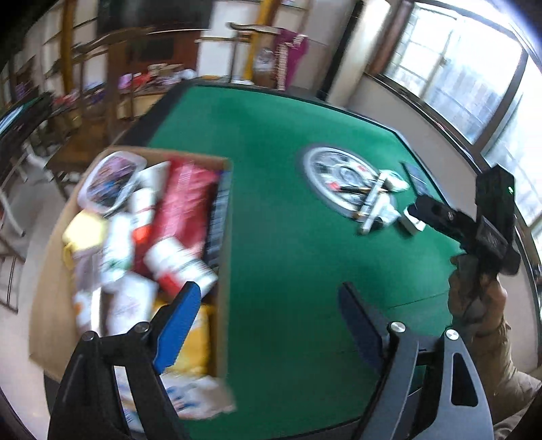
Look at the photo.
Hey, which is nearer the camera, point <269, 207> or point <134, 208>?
point <134, 208>
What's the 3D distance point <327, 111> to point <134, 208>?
65.4 centimeters
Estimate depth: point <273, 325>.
20.6 centimeters
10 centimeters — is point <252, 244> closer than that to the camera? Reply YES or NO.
NO
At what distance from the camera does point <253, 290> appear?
22.5 centimeters
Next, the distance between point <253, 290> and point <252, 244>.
5.9 centimeters
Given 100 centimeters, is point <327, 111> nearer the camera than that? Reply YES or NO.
YES
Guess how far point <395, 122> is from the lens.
135.3 centimeters
